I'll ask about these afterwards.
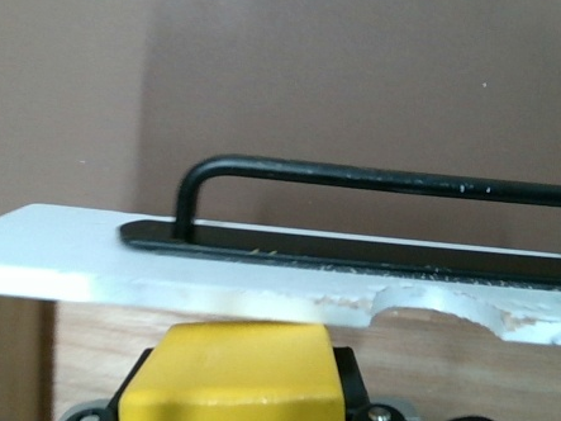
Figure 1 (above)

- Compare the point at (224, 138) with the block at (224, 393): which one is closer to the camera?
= block at (224, 393)
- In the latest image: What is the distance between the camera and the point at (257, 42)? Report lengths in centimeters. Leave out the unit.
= 30.3
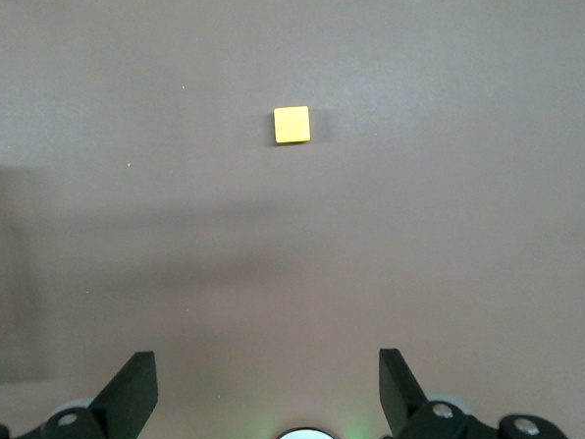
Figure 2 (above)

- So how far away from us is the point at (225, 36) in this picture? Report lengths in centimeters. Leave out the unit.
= 57.3
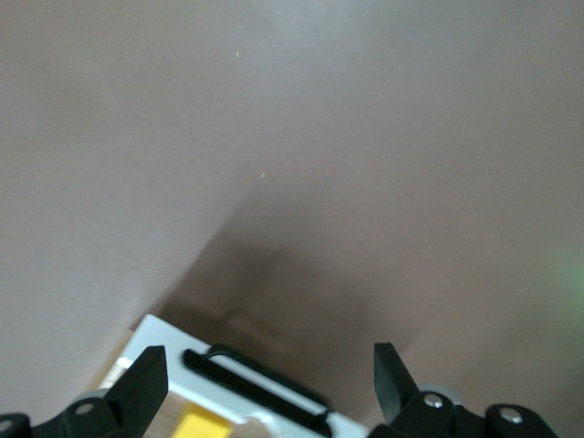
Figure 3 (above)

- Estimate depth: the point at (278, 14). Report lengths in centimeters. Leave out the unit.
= 42.2
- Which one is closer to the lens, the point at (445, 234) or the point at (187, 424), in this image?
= point at (187, 424)
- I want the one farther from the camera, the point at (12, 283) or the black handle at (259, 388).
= point at (12, 283)
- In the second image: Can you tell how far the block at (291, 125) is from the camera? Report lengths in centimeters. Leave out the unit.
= 55.7
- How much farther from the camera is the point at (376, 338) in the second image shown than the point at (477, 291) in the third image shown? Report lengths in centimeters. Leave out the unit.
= 12.2
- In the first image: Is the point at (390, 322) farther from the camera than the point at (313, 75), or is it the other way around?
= point at (313, 75)
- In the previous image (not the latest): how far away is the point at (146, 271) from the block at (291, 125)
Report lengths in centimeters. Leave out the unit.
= 35.1
